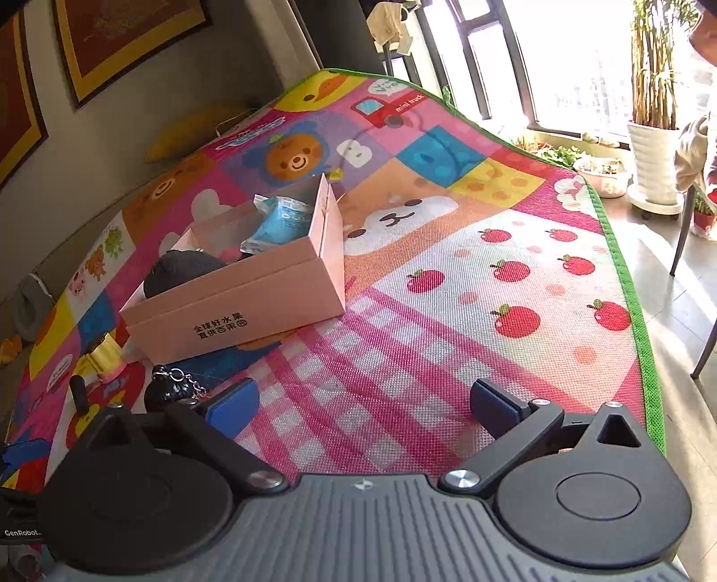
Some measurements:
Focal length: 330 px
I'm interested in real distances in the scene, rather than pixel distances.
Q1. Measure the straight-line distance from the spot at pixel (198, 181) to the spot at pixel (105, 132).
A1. 109.8 cm

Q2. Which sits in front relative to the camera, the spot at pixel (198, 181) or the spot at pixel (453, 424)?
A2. The spot at pixel (453, 424)

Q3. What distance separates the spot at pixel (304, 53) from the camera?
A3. 59.2 cm

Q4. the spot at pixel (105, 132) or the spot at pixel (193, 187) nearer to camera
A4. The spot at pixel (193, 187)

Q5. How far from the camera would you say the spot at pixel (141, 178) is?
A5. 108.9 cm

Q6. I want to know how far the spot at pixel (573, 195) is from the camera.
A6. 33.0 cm

